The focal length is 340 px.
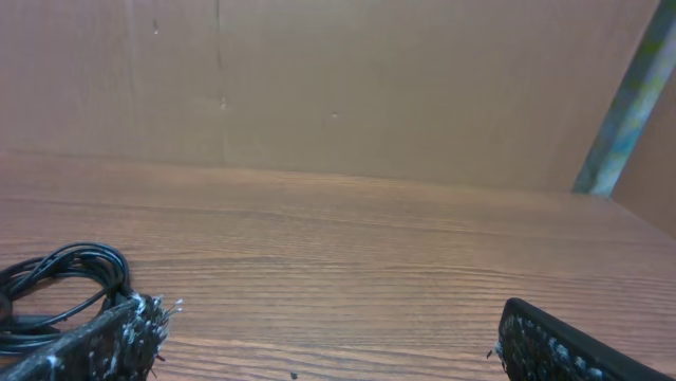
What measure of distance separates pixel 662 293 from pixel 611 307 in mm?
89

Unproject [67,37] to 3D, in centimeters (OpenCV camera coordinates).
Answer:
(-42.5, -23.9, 53.8)

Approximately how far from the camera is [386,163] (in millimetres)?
633

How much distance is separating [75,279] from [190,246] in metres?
0.115

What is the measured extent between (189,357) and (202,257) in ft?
0.436

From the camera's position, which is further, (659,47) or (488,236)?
(659,47)

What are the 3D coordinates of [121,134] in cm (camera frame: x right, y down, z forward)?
(-37.9, -9.6, 60.6)

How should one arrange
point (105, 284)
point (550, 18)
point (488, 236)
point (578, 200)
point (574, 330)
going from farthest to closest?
point (578, 200)
point (550, 18)
point (488, 236)
point (105, 284)
point (574, 330)

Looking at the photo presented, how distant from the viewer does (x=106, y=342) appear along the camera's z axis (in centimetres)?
7.0

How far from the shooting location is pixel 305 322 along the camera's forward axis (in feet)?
1.060

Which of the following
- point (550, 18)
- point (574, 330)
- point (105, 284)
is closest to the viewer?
point (574, 330)

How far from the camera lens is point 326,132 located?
60.8cm

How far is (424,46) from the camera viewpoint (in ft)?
1.797

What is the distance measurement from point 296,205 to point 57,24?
46.9cm

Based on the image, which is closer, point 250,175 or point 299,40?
point 299,40

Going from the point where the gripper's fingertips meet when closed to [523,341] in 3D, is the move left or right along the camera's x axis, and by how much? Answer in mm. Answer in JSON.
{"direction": "right", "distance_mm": 47}

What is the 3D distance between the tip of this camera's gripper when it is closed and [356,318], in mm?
256

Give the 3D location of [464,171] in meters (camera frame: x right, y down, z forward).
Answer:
(0.243, -0.031, 0.642)

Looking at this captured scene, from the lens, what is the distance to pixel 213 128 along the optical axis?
604 millimetres

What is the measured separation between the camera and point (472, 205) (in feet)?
1.871

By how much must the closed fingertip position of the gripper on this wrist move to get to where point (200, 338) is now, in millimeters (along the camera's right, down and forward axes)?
(-118, 96, 203)

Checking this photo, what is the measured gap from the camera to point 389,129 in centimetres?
60.7

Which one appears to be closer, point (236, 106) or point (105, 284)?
point (105, 284)

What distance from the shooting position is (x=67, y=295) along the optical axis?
0.327 meters

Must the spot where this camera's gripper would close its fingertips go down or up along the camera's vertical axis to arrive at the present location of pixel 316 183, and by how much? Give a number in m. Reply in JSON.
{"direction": "up", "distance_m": 0.044}

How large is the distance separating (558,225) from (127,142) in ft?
2.440

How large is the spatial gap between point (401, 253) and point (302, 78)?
12.86 inches
